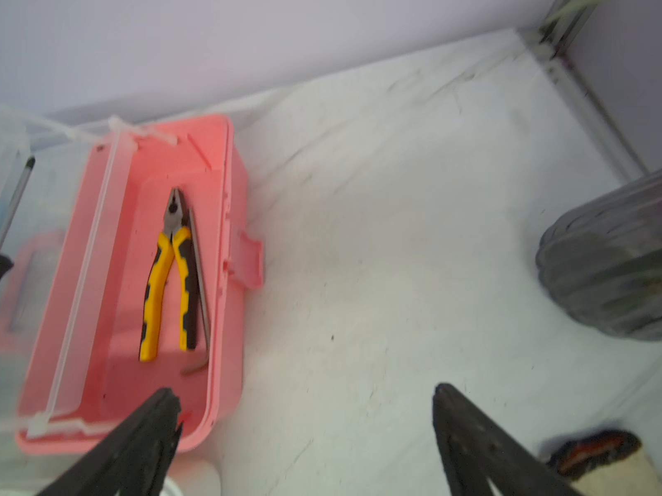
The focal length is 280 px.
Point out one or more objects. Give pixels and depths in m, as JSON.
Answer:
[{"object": "pink box", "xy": [124, 344], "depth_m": 0.264}]

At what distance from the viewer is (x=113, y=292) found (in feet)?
0.916

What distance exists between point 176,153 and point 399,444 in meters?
0.361

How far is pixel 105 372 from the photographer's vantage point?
254mm

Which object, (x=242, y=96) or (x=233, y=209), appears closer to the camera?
(x=233, y=209)

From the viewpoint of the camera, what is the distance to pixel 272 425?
0.238 meters

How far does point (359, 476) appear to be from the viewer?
226 millimetres

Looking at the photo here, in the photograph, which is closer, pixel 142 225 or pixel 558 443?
pixel 558 443

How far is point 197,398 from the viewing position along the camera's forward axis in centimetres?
24.6

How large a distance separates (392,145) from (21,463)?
479 mm

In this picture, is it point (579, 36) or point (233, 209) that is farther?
point (579, 36)

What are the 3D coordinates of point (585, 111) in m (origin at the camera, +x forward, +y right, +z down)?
(0.343, 0.283, -0.143)

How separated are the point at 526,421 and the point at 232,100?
46.1 centimetres

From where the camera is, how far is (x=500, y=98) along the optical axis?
361 mm

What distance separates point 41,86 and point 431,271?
0.532 metres

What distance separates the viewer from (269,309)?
0.274 metres

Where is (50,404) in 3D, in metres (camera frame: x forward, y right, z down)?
(0.178, -0.200, 0.105)

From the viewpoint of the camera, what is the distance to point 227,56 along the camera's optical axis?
1.180 ft
